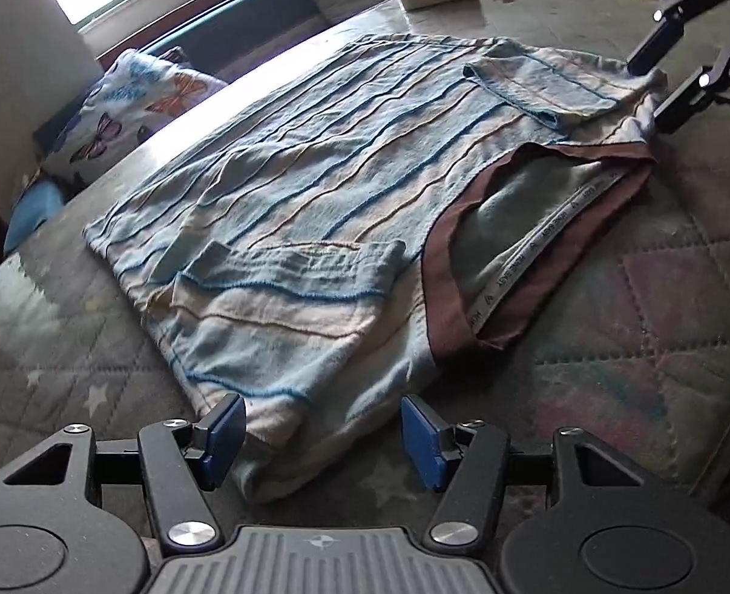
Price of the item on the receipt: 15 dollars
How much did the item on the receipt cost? 15 dollars
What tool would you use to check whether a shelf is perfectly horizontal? A spirit level
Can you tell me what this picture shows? A striped short-sleeved shirt with a brown neckline is spread out on a quilted surface, with black gripper jaws in front of it and a butterfly-patterned cushion in the background.
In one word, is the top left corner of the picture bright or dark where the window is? Bright
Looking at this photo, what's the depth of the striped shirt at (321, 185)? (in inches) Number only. 12.2
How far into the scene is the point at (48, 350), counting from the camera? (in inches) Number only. 11.6
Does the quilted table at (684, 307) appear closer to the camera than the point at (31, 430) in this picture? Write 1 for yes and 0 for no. 1
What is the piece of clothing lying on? A quilted, star-patterned surface
